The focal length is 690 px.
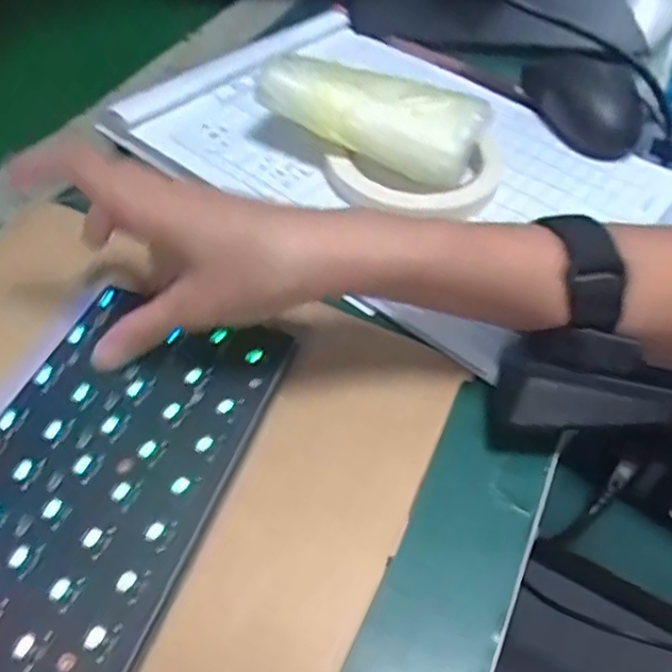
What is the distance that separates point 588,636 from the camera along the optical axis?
1.934 feet

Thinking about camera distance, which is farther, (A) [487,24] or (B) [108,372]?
(A) [487,24]

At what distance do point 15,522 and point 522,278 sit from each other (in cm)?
20.9

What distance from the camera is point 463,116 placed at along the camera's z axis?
0.386 m

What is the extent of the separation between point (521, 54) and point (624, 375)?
13.43 inches

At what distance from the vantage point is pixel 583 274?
28.1cm

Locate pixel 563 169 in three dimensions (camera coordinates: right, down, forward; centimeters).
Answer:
(14.2, -10.4, 43.3)

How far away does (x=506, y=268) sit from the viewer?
0.893ft

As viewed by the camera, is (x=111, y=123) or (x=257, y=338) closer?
(x=257, y=338)

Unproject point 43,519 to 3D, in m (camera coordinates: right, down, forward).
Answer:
(-0.103, 0.064, 0.244)

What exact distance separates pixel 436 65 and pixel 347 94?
0.148 m

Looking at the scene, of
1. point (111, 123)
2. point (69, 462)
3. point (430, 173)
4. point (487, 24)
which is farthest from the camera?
point (487, 24)

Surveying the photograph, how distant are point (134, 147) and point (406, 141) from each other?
0.168m

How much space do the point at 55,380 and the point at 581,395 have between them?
0.703 feet

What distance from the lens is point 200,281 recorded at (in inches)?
10.49

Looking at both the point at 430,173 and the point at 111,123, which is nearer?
the point at 430,173

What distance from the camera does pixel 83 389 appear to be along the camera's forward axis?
0.281m

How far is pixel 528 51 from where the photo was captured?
0.530 m

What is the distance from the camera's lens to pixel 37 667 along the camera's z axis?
0.211m

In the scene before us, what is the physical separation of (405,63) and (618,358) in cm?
31.8

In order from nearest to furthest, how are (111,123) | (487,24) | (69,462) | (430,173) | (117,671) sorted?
1. (117,671)
2. (69,462)
3. (430,173)
4. (111,123)
5. (487,24)

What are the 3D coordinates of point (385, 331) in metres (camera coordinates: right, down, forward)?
(0.024, -0.002, 0.331)

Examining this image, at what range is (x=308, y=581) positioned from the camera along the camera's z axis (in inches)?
10.54
